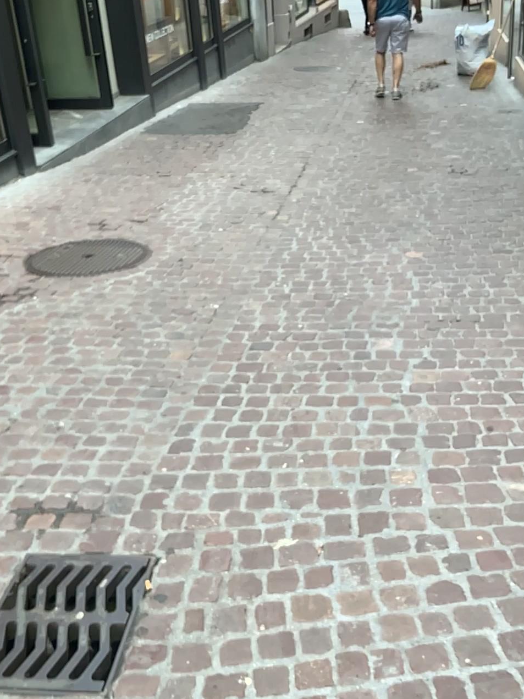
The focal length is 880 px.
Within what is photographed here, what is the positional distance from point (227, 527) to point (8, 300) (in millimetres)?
2431

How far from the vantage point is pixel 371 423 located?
3.17 metres

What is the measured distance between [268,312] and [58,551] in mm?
1947

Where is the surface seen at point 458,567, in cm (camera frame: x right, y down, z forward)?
(53, 59, 238)

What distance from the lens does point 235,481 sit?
2894mm

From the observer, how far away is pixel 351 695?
200 centimetres

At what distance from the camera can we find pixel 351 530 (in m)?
2.58

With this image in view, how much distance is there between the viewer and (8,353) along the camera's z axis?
13.0 ft

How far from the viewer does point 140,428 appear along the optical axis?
328cm

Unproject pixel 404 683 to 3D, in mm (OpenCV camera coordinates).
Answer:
(326, 763, 2016)

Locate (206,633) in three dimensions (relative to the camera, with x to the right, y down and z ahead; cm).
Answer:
(-14, 72, 225)

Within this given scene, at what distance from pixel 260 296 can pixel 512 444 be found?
1874 millimetres

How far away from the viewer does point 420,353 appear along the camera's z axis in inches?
146

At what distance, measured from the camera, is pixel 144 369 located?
3.75 m

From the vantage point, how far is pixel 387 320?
4069 mm
